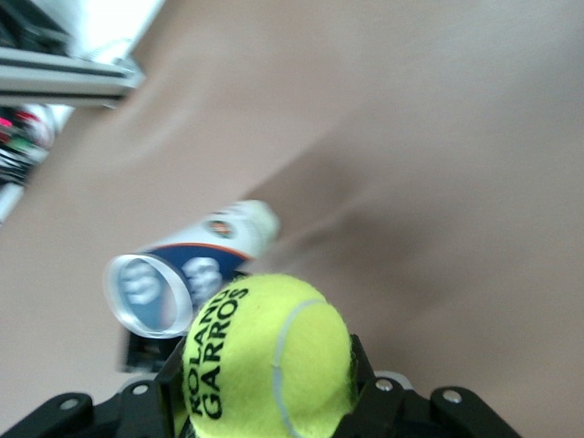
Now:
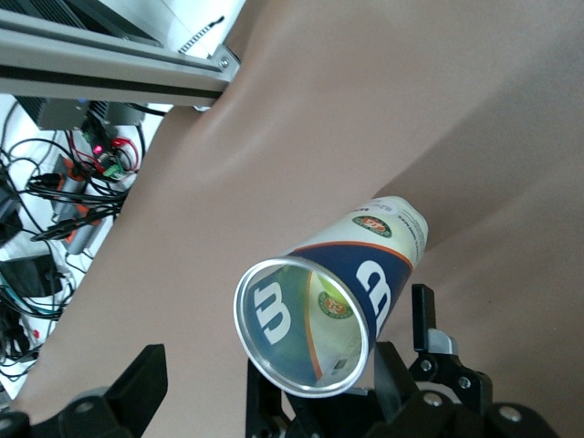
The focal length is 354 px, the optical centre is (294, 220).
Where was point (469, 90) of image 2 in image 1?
[309, 130]
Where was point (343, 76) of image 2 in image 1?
[225, 102]
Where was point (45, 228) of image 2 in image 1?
out of view
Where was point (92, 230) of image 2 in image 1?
out of view
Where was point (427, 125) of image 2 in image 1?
[281, 150]
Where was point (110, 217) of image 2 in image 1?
[19, 186]
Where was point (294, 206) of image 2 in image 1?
[185, 197]
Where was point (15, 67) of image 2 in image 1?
out of view
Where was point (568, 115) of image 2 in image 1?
[366, 159]
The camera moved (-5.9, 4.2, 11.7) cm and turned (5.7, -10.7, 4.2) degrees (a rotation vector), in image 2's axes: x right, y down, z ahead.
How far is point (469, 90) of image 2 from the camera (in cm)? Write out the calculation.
Same point in image 1: (309, 130)
Lens distortion: small
Without the rotation = (309, 130) rotated by (-5.7, 10.7, -4.2) degrees = (370, 162)
Disparity in x = 370 - 469 = -99 px
Pixels from centre = 370 - 294 = 76 px
Depth = (focal length · move right - pixels from centre · move ahead) / disparity = (354 · (-5.9) - 76 · 11.7) / (-99) = (-2088.6 - 889.2) / (-99) = -2977.8 / (-99) = 30.1 cm
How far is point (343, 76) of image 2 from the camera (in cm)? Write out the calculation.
Same point in image 1: (225, 102)
Lens distortion: small
Without the rotation = (225, 102) rotated by (-5.7, 10.7, -4.2) degrees = (286, 145)
Disparity in y = 145 - 76 = 69 px
Pixels from centre = 145 - 220 = -75 px
Depth = (focal length · move down - pixels from centre · move ahead) / disparity = (354 · 4.2 - (-75) · 11.7) / 69 = (1486.8 - (-877.5)) / 69 = 2364.3 / 69 = 34.3 cm
